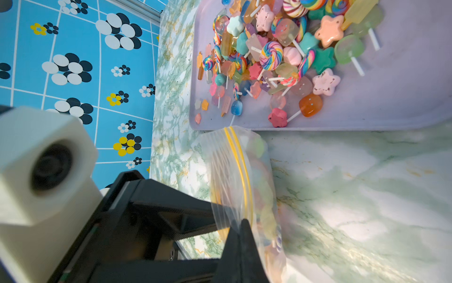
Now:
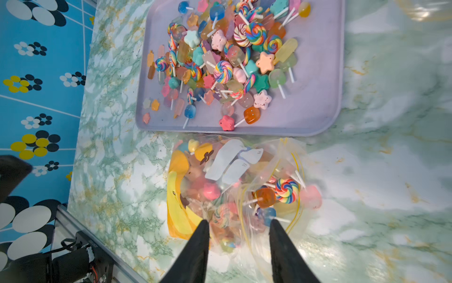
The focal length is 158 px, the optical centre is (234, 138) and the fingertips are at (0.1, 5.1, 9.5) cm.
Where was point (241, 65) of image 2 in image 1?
[294, 42]
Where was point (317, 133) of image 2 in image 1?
[429, 125]
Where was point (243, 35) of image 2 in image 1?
[296, 1]
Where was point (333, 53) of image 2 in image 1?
out of view
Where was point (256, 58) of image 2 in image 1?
[314, 29]
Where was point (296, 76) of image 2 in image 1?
[382, 40]
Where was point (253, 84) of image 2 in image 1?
[312, 63]
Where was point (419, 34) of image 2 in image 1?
out of view
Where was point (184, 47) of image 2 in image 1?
[227, 38]
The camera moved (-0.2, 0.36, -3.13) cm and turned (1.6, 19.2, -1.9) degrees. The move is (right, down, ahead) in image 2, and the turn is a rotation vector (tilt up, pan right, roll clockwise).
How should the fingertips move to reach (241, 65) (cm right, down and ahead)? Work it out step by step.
Match in image 1: (294, 42)
Lens distortion: small
With the camera's turn undone = (294, 42) rotated by (-1.6, -19.2, 1.9) degrees = (241, 55)
Shift in y = 55 - 65 = -10 px
Pixels from centre = 55 - 138 = -83 px
Depth = (focal length * move down - pixels from centre * move ahead) / shift = (158 * 0.36 - (-83) * (-3.13)) / (-10) = (56.88 - 259.79) / (-10) = -202.91 / (-10) = 20.3 cm
Right of the camera ≈ 0.9 cm
Down from the camera ≈ -8.8 cm
From the fingertips = (right, down, depth) - fingertips = (0.9, -8.8, 20.3) - (0.1, 5.1, 9.5) = (0.8, -13.9, 10.8) cm
Between the fingers? no
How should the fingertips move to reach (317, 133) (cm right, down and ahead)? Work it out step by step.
Match in image 1: (429, 125)
Lens distortion: small, but non-square pixels can throw off triangulation
Depth ≈ 16.9 cm
Right of the camera = (x - centre x) * depth / focal length = (317 - 234) * 16.9 / 158 = 8.9 cm
Down from the camera = (y - centre y) * depth / focal length = (133 - 138) * 16.9 / 158 = -0.5 cm
From the fingertips = (right, down, depth) - fingertips = (8.9, -0.5, 16.9) - (0.1, 5.1, 9.5) = (8.8, -5.6, 7.4) cm
Between the fingers? no
